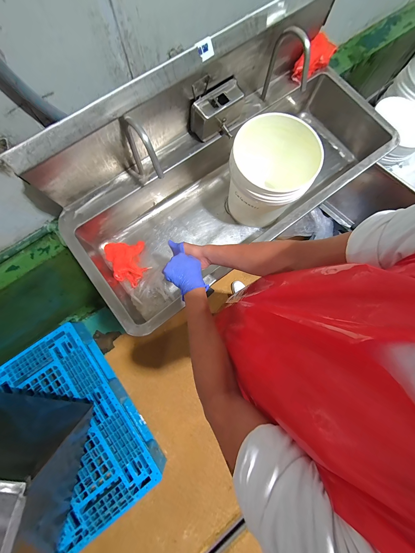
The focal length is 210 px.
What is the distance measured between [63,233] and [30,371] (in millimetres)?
1191

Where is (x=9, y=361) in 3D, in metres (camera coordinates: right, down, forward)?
(-1.273, 0.550, 1.338)

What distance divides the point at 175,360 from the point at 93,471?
0.756 m

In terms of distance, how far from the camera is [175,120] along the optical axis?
2.530ft

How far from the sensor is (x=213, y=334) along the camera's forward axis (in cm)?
43.4

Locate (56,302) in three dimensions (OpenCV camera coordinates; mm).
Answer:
(-891, 154, 1224)

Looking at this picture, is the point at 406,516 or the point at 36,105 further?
the point at 36,105

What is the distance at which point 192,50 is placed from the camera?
60.1cm

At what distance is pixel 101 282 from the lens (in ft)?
2.334

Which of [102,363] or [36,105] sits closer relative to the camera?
[36,105]

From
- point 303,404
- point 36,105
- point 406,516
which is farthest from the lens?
point 36,105

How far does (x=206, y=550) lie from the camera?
126.7 centimetres

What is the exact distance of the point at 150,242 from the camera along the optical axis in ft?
3.043

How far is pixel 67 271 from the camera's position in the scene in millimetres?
1016

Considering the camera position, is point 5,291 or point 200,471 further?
point 200,471

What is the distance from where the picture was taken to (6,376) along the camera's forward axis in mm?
1313

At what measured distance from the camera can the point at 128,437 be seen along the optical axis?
1.272 metres

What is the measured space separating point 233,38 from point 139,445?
6.299 feet

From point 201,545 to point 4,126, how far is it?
7.329 ft

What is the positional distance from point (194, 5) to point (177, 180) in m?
0.509

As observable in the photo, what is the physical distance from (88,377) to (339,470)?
1.516 metres

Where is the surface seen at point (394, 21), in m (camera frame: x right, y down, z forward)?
(1.117, -1.527, 1.243)

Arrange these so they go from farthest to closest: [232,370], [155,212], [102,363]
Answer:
[102,363]
[155,212]
[232,370]
